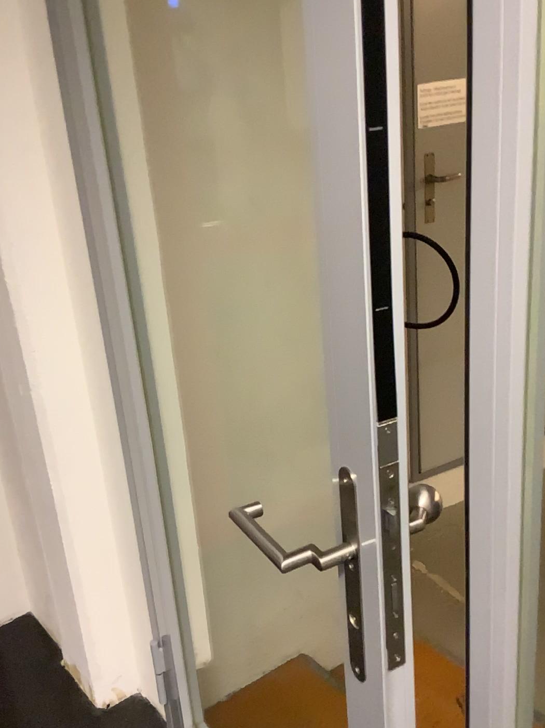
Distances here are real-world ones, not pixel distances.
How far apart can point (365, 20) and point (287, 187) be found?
122 cm

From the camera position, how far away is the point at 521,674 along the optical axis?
3.28 ft

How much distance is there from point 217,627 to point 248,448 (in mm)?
490

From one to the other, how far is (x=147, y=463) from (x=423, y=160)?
1574 mm

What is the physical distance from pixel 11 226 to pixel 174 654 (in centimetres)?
104

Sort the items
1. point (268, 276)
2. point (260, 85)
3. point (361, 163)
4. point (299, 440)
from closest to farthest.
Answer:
point (361, 163) < point (260, 85) < point (268, 276) < point (299, 440)

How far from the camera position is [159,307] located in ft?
5.68

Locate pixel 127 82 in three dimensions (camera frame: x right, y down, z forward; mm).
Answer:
(-286, -558, 1648)

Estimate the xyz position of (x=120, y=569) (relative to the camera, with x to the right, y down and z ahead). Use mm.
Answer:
(-374, 504, 2046)

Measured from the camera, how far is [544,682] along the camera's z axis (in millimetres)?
2491

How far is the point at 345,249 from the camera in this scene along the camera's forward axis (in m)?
0.80

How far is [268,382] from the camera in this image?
6.69 ft

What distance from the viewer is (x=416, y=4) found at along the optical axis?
104 inches

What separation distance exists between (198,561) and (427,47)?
1.78m

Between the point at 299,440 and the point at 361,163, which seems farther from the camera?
the point at 299,440

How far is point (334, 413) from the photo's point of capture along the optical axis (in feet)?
2.92

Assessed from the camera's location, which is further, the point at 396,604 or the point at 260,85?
the point at 260,85

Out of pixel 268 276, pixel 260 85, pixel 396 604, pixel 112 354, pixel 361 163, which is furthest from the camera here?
pixel 268 276

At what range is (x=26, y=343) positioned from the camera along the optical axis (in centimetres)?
187

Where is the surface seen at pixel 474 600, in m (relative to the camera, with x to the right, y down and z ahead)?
(0.24, 0.28, 0.97)

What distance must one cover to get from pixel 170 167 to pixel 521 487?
1.11 m

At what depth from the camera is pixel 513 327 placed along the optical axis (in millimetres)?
826

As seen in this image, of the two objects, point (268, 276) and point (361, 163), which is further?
point (268, 276)
